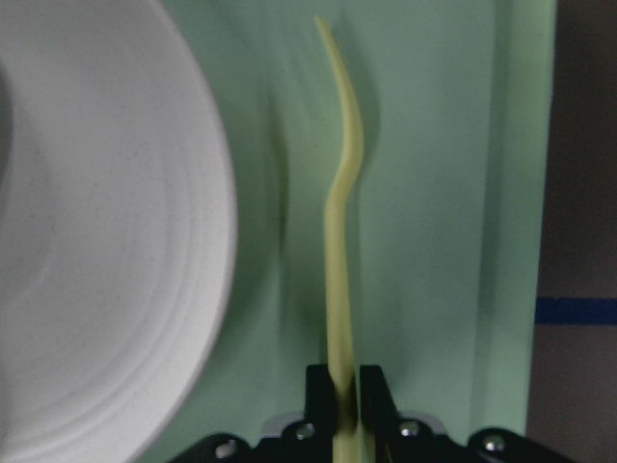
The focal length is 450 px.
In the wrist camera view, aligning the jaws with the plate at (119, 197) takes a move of 7.9 cm left and 7.0 cm up.
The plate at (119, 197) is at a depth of 15.7 cm.
